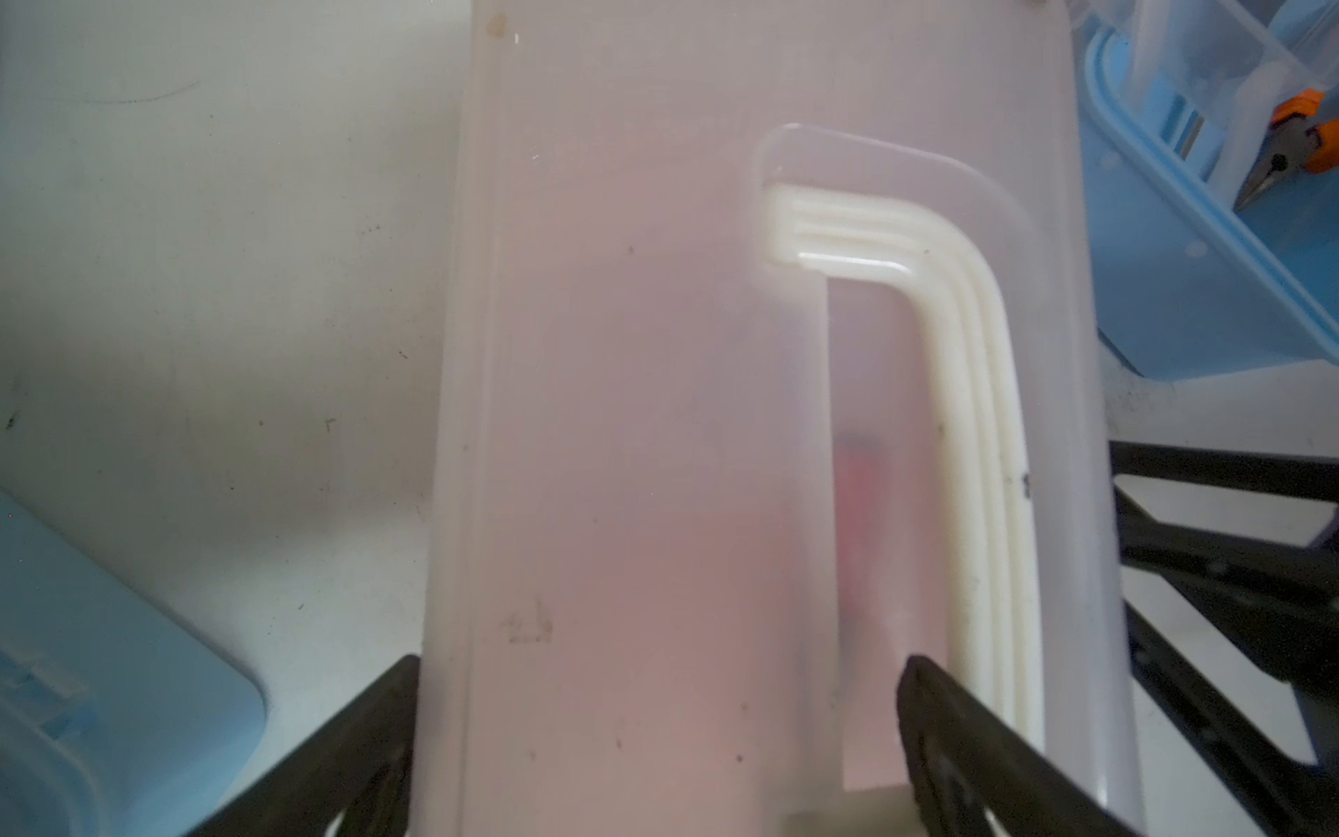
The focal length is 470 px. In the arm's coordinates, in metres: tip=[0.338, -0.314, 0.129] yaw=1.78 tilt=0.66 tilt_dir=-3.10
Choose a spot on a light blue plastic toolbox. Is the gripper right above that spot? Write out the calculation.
Light blue plastic toolbox: at (1215, 286)
Where the gripper would land: (635, 584)
Gap right in the image ≈ 0.228 m
Gap up in the image ≈ 0.111 m
Image right, in the arm's axes = (cos(yaw), sin(yaw)) = (cos(1.78), sin(1.78)) = (-0.208, 0.978)
Image up, in the arm's axes = (-sin(yaw), cos(yaw)) = (-0.978, -0.208)
Move = gap right × image right + gap up × image up = 0.228 × (-0.208, 0.978) + 0.111 × (-0.978, -0.208) = (-0.156, 0.200) m
New position = tip + move = (0.338, -0.314) + (-0.156, 0.200) = (0.182, -0.114) m
Distance to move = √((-0.156)² + 0.200²) = 0.254 m
Lined up (within 0.02 m)? 0.254 ≥ 0.02, so no
